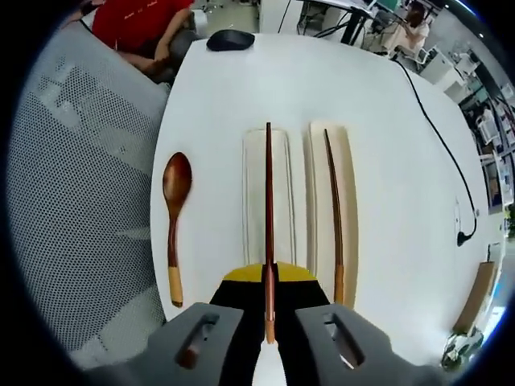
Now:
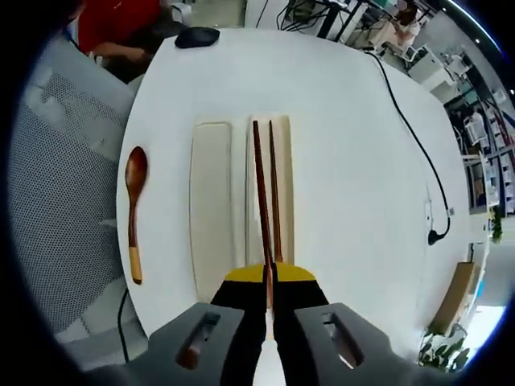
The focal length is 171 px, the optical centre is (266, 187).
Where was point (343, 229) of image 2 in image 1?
[393, 236]
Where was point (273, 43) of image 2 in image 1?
[308, 50]
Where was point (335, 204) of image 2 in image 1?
[386, 212]
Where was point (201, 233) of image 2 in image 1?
[259, 249]
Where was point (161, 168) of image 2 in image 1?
[207, 177]
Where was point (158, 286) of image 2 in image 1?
hidden
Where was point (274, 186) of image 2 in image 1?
[335, 196]
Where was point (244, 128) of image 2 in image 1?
[300, 135]
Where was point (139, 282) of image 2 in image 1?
[179, 305]
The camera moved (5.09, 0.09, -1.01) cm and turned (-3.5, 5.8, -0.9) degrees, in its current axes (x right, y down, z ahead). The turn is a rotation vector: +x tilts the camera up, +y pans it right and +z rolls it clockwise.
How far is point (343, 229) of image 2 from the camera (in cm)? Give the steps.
In image 1: (393, 236)
Lens distortion: too large to triangulate
Depth by eye: about 21.6 cm
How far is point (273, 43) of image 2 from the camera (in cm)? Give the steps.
In image 1: (308, 50)
Lens distortion: too large to triangulate
Depth by eye: about 26.9 cm
